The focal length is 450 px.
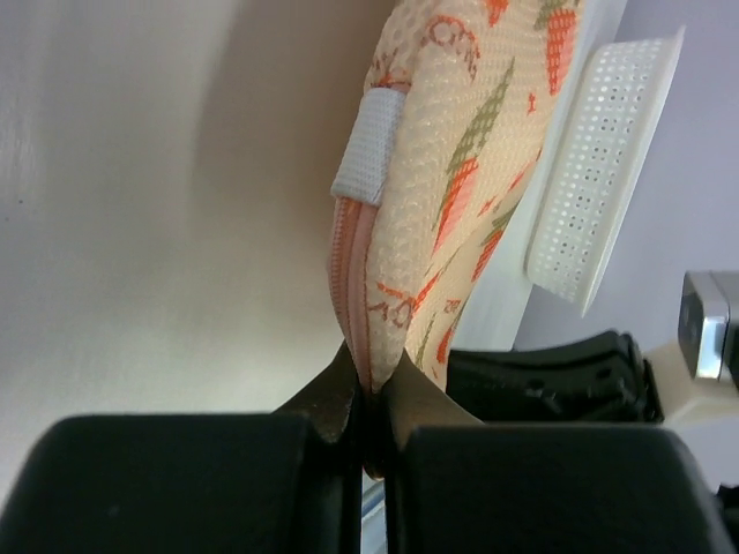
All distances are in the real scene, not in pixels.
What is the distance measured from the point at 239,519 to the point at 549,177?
0.579 m

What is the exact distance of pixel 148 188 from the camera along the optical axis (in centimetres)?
12.7

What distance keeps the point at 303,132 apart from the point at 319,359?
11.5 centimetres

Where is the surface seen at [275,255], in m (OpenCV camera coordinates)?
(-0.040, -0.009, 0.180)

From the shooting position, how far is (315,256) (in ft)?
0.666

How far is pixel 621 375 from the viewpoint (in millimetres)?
213

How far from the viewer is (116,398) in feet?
0.454

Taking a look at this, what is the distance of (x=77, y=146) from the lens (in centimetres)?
10.8

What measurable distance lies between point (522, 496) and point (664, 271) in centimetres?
78.1

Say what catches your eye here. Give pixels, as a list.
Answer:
- laundry bag [462, 172]

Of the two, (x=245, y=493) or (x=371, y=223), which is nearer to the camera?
(x=245, y=493)

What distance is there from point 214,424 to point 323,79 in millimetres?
164

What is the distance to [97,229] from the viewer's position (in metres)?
0.118

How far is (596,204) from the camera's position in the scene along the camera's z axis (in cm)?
51.0

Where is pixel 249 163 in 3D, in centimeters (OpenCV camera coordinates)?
(-4.3, -4.0, 15.5)

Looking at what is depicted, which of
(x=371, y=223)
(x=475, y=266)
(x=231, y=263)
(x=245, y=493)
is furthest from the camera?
(x=475, y=266)

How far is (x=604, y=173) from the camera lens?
0.503 m
